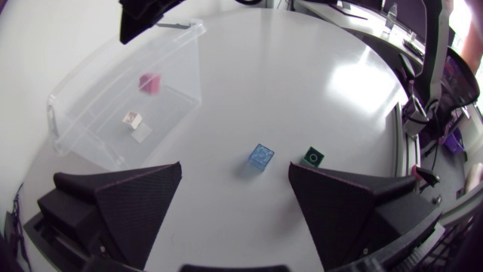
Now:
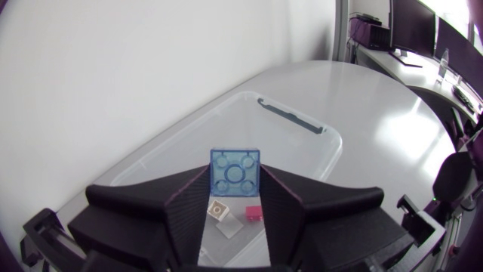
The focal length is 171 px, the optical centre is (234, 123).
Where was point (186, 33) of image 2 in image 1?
out of view
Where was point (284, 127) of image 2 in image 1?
[173, 35]
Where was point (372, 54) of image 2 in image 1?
[311, 5]
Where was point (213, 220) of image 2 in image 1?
[129, 129]
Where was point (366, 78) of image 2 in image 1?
[292, 19]
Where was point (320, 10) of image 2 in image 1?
out of view
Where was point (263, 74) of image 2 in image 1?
hidden
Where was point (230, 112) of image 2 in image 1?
hidden
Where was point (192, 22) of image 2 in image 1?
out of view
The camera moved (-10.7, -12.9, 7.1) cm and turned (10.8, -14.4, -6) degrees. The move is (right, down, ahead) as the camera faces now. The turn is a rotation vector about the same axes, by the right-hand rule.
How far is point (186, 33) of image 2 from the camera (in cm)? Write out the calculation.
Same point in image 1: out of view, so can't triangulate
Estimated depth ≈ 44.4 cm
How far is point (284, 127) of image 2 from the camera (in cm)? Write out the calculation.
Same point in image 1: (173, 35)
Lens distortion: too large to triangulate
Estimated depth ≈ 27.1 cm
